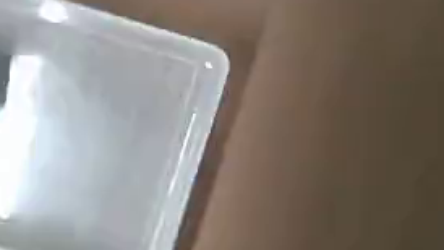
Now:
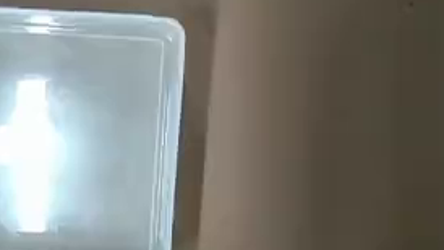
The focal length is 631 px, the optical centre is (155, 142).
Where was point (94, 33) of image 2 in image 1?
[131, 40]
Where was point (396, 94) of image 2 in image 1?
[414, 171]
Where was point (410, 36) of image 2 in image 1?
[442, 116]
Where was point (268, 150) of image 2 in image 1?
[276, 196]
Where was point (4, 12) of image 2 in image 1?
[50, 0]
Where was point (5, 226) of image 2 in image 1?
out of view
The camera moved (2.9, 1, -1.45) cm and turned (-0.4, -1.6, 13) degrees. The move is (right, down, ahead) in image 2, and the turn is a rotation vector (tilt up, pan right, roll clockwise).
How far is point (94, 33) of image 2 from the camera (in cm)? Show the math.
Same point in image 1: (131, 40)
Lens distortion: small
Without the rotation = (131, 40) rotated by (0.4, 1.6, -13) degrees = (126, 42)
Shift in x = 126 - 94 = 32 px
Pixels from centre = 126 - 155 = -29 px
Depth = (focal length × move right - pixels from centre × move ahead) / shift = (631 × 2.9 - (-29) × (-1.45)) / 32 = (1829.9 - 42.05) / 32 = 1787.85 / 32 = 55.9 cm
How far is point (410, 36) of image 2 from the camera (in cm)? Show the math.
Same point in image 1: (442, 116)
Lens distortion: small
Without the rotation = (442, 116) rotated by (0.4, 1.6, -13) degrees = (450, 44)
Shift in x = 450 - 410 = 40 px
Pixels from centre = 450 - 155 = 295 px
Depth = (focal length × move right - pixels from centre × move ahead) / shift = (631 × 2.9 - 295 × (-1.45)) / 40 = (1829.9 - (-427.75)) / 40 = 2257.65 / 40 = 56.4 cm
